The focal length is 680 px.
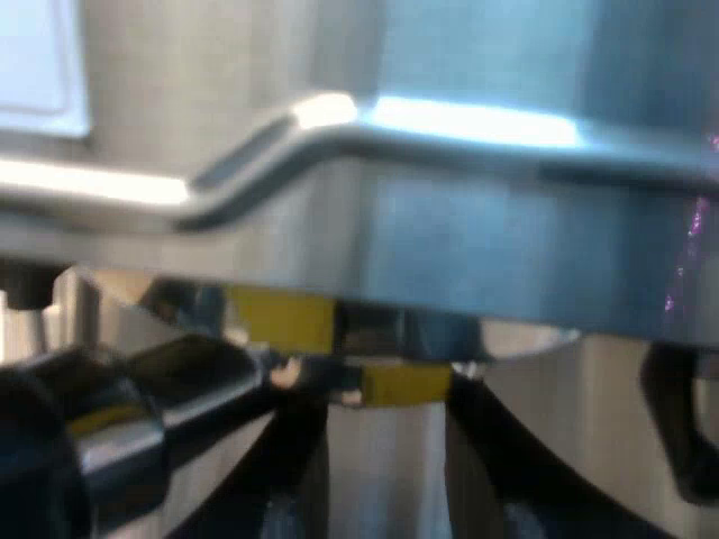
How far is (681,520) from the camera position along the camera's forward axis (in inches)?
7.94

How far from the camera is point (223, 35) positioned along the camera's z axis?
59mm
